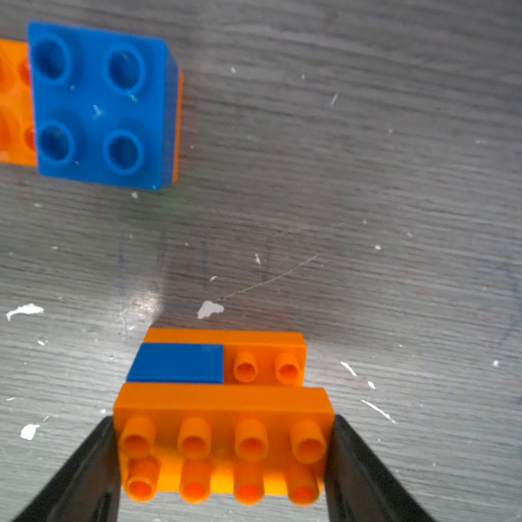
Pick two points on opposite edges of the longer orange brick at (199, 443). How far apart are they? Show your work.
True size ≈ 5.7 cm
Opposite edges: (118, 442), (328, 446)
Size in the image = √((328 - 118)² + (446 - 442)²) = 210 px
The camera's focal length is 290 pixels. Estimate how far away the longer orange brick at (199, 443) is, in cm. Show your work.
Distance from the camera = focal length × true size / size in the image = 290 × 5.7 / 210 = 7.9 cm
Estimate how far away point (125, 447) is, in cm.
7.9
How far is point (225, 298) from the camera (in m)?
0.114
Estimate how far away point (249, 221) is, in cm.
10.5
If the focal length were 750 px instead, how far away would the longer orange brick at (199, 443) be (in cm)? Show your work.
Distance from the camera = focal length × true size / size in the image = 750 × 5.7 / 210 = 20.4 cm
